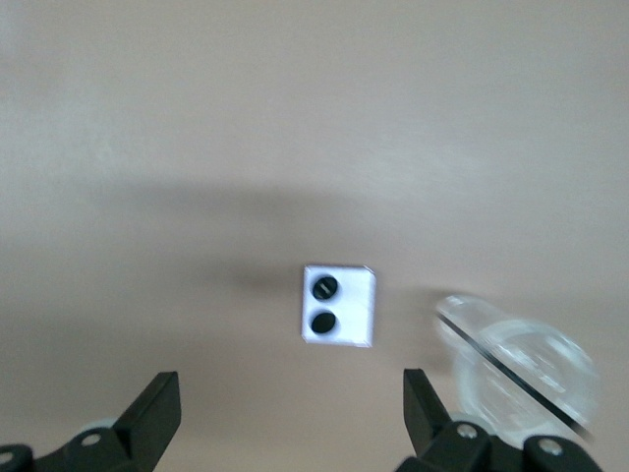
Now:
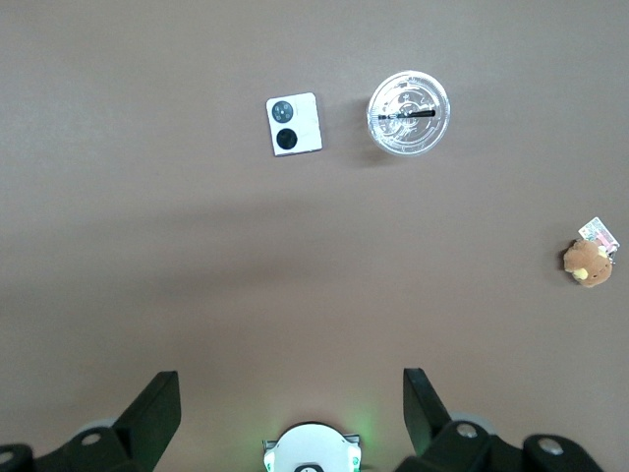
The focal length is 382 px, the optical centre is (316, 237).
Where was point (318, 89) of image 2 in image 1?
[379, 264]
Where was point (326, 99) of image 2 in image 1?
[387, 278]
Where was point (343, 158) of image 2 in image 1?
[395, 358]
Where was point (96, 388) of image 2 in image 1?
out of view
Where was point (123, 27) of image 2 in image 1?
[137, 141]
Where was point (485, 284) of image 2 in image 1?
out of view
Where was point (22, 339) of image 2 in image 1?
out of view
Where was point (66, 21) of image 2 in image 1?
[67, 122]
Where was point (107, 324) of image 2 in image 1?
out of view
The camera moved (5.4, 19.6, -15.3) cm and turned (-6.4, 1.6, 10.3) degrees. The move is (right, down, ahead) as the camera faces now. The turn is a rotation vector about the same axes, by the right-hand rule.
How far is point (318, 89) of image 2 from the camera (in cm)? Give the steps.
In image 1: (379, 264)
Lens distortion: small
With the camera's turn undone = (379, 264) rotated by (6.4, -1.6, -10.3) degrees = (368, 211)
Shift in y = 211 - 89 = 122 px
Pixels from centre = 211 - 237 = -26 px
Depth = (focal length × move down - pixels from centre × move ahead) / shift = (382 × 19.6 - (-26) × (-15.3)) / 122 = (7487.2 - 397.8) / 122 = 7089.4 / 122 = 58.1 cm
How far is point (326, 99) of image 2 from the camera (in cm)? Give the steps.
In image 1: (387, 278)
Lens distortion: small
With the camera's turn undone = (387, 278) rotated by (6.4, -1.6, -10.3) degrees = (378, 223)
Shift in y = 223 - 99 = 124 px
Pixels from centre = 223 - 237 = -14 px
Depth = (focal length × move down - pixels from centre × move ahead) / shift = (382 × 19.6 - (-14) × (-15.3)) / 124 = (7487.2 - 214.2) / 124 = 7273 / 124 = 58.7 cm
